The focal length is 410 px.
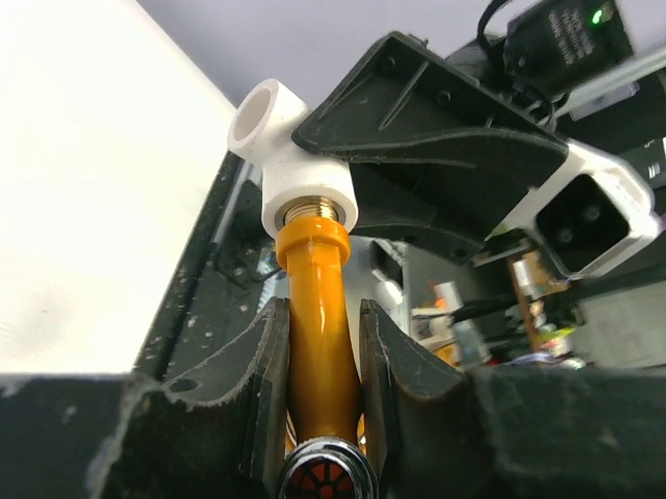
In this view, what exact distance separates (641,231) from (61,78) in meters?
0.578

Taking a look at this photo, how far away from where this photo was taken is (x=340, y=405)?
109 mm

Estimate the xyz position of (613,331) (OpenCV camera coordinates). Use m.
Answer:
(2.625, 0.745, 3.796)

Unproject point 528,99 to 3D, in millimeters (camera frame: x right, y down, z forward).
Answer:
(119, -94, 248)

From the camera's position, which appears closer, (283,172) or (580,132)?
(283,172)

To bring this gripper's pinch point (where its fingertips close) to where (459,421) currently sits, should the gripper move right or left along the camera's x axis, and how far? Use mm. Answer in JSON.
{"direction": "right", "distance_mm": 17}

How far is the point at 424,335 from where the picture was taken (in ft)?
10.888

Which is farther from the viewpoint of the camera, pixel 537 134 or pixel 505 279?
pixel 505 279

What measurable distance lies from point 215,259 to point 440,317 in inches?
118.07

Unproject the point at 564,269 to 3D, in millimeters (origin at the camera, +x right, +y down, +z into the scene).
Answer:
(123, 10, 216)

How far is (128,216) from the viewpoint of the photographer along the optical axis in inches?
19.03

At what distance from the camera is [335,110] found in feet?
0.530

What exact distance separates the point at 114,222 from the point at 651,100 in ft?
3.585

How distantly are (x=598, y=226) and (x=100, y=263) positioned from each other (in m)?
0.448

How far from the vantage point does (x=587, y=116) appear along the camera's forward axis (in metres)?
0.901

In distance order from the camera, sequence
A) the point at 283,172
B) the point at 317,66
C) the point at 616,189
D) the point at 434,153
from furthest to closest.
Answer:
the point at 317,66
the point at 616,189
the point at 434,153
the point at 283,172

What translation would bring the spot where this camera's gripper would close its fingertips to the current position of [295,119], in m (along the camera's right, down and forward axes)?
(-0.012, -0.070, 0.009)

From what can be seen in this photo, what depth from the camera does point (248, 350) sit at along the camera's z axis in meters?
0.090

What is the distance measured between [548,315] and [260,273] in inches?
136.47

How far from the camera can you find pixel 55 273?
0.392 m

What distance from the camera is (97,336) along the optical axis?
40.4 centimetres

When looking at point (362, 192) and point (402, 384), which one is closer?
point (402, 384)

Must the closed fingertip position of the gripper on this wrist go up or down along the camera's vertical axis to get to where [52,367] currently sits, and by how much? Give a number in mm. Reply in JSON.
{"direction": "down", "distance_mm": 85}

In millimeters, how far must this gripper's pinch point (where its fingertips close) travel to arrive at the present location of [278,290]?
525

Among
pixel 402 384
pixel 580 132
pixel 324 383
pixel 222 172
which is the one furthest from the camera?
pixel 580 132

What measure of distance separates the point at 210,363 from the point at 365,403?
0.140ft

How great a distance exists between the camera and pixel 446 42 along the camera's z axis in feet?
2.296
